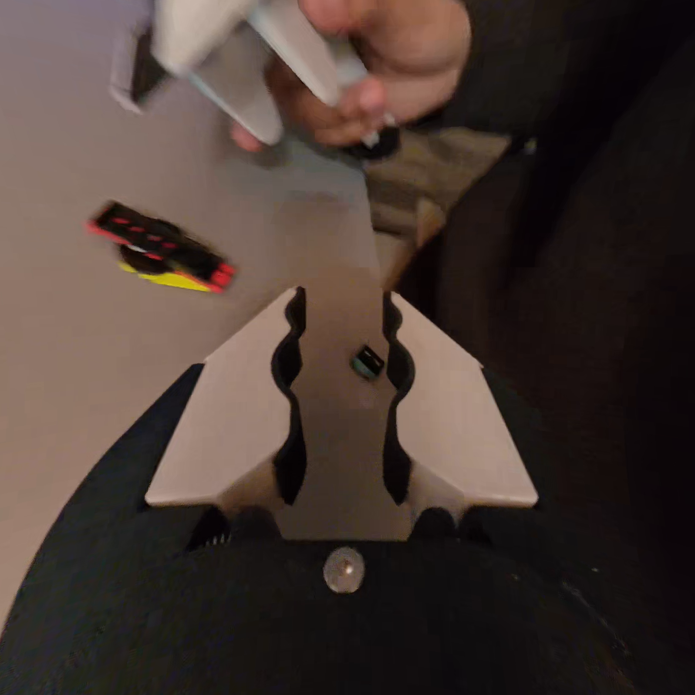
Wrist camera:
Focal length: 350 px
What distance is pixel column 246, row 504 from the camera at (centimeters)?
6.6 centimeters
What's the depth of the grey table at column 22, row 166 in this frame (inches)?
6.7 inches
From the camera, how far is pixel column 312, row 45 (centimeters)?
13.2 centimeters
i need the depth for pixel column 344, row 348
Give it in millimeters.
201 millimeters
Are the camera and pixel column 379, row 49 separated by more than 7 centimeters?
yes
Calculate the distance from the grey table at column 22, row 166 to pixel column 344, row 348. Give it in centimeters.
18.5 centimeters
